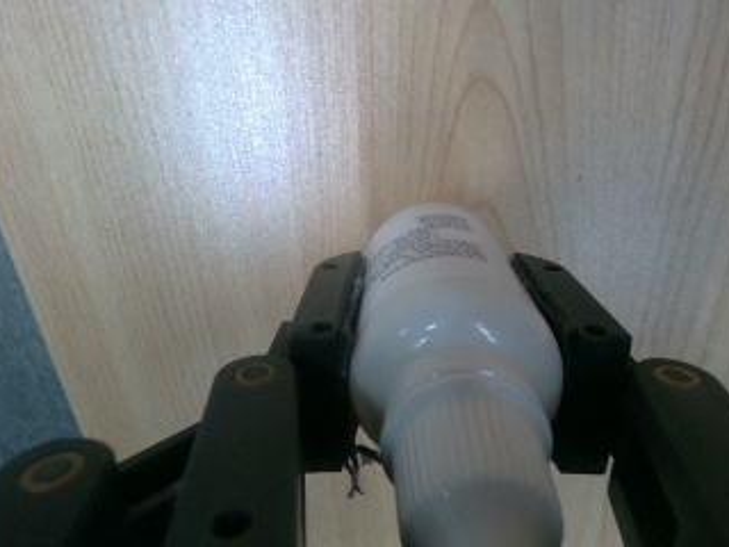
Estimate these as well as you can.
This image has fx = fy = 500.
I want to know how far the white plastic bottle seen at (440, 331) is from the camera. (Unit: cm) Around 7.0 cm
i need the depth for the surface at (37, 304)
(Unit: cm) Around 14.4 cm
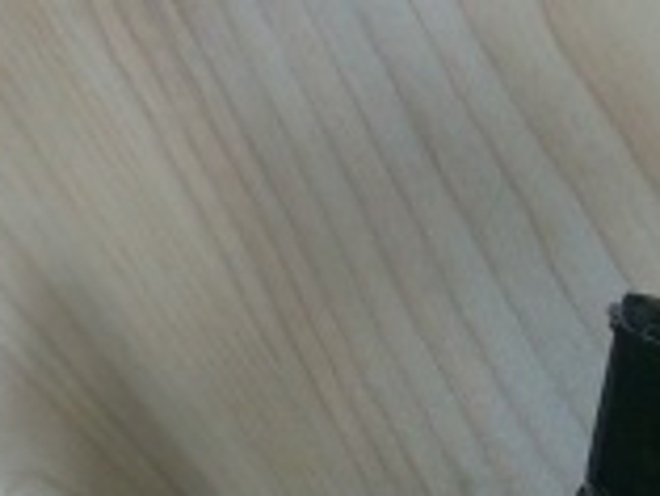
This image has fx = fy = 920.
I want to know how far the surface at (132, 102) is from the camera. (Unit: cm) Around 14.5 cm
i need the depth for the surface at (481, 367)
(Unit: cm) Around 15.2 cm
